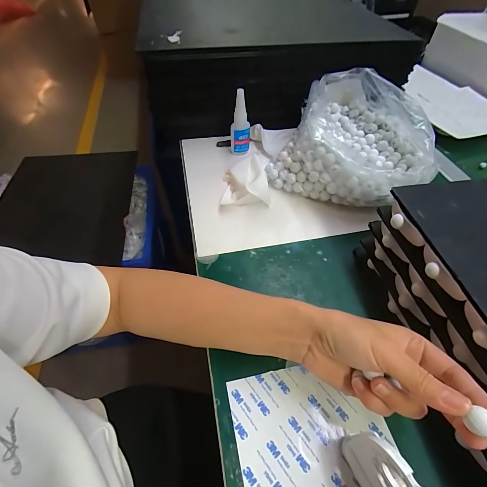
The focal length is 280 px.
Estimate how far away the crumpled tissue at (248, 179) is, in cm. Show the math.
Endpoints: (253, 152), (253, 203)
Actual span ~ 8.1 cm
Apparent span = 203 - 152 = 51 px
Distance from the camera = focal length * actual span / apparent span = 280 * 8.1 / 51 = 44.5 cm
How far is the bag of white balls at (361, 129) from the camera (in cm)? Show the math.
Endpoints: (266, 164), (437, 164)
Actual span ~ 27.0 cm
Apparent span = 437 - 266 = 171 px
Distance from the camera = focal length * actual span / apparent span = 280 * 27.0 / 171 = 44.2 cm
